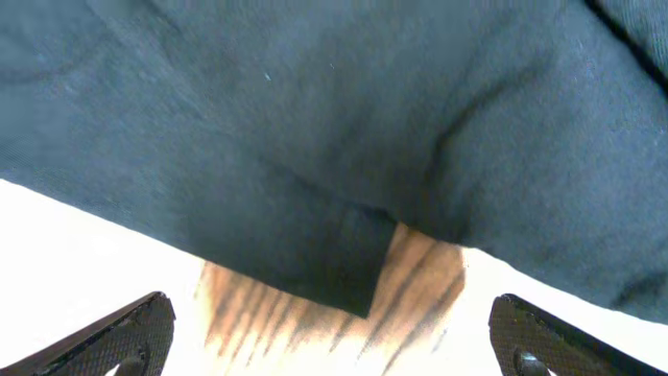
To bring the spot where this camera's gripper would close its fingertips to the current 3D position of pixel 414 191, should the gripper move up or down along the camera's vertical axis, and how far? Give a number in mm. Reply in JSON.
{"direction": "up", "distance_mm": 33}

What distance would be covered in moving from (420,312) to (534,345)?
41 mm

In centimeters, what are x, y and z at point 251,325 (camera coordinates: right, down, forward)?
(-2.8, 4.8, 11.8)

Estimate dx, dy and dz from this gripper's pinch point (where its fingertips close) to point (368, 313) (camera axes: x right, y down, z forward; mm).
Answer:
(13, 8, 19)

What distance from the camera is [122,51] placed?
10.9cm

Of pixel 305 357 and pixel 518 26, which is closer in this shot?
pixel 518 26

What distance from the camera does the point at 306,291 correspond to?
11.4cm

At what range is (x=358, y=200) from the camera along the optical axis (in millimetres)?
109

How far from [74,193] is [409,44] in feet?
0.404

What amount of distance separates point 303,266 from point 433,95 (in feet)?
0.225

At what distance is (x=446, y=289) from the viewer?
110mm

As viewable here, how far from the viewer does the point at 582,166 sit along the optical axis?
0.101 metres

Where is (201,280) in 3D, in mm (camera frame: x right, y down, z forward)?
(-45, 33, 117)

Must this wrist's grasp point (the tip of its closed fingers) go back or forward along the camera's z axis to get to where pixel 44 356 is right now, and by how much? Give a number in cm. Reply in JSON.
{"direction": "back", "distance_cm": 3.6}

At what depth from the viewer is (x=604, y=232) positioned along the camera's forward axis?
0.103 meters

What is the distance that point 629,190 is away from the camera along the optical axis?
101 millimetres

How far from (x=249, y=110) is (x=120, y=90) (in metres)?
0.045

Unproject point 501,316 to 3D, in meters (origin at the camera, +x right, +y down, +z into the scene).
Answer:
(0.046, 0.035, 0.090)

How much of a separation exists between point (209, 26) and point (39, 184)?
0.082 metres

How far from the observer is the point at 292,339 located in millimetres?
117

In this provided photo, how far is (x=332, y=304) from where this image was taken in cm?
11.4

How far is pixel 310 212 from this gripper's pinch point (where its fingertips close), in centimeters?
3.2

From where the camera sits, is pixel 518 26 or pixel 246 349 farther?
pixel 246 349
